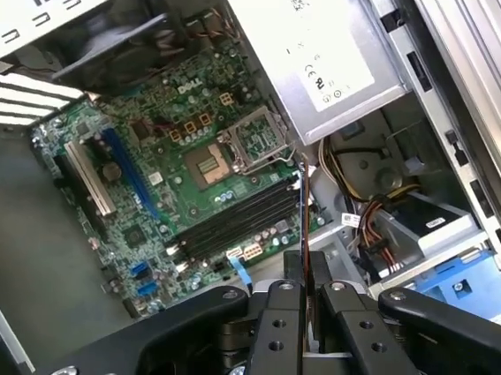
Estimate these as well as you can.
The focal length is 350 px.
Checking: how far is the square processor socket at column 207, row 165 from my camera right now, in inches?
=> 14.9 inches
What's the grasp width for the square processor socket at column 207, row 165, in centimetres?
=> 4.0 centimetres
